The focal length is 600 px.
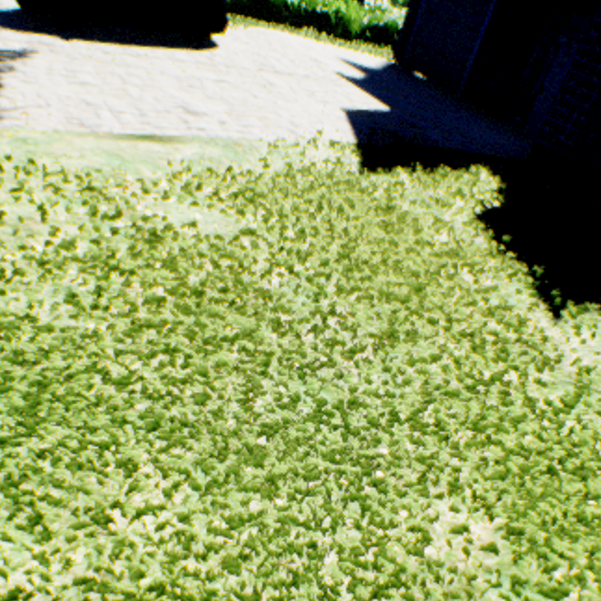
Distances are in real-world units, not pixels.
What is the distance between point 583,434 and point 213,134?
7.99m

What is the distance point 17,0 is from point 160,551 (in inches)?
596

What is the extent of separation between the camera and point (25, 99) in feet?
35.4

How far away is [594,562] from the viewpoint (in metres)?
4.14

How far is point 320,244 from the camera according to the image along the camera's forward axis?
8101 millimetres

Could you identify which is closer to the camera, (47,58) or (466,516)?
(466,516)

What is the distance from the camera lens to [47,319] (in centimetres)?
594

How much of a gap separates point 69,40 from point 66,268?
10.0m

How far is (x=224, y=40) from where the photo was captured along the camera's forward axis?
706 inches

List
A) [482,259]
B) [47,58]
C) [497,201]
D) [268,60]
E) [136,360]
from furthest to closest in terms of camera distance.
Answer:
[268,60]
[47,58]
[497,201]
[482,259]
[136,360]

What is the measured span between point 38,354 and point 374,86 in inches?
543

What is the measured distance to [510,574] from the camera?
4.08m

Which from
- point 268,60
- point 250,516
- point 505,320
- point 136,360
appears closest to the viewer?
point 250,516

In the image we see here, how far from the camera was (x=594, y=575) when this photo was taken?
4.03 metres

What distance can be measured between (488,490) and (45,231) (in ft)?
18.5

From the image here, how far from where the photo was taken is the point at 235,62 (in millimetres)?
15947

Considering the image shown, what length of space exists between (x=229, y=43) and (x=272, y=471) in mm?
15433

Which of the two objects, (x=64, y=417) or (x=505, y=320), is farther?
(x=505, y=320)

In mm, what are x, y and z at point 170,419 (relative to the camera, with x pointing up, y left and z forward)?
(-1031, 1096, 4970)

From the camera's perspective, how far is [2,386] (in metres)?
4.87

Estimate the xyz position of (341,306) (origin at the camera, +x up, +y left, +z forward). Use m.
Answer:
(-0.11, -0.47, 6.83)

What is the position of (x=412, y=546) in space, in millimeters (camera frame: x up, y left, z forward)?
(-1837, -836, 4158)

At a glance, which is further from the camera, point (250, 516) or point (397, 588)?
point (250, 516)
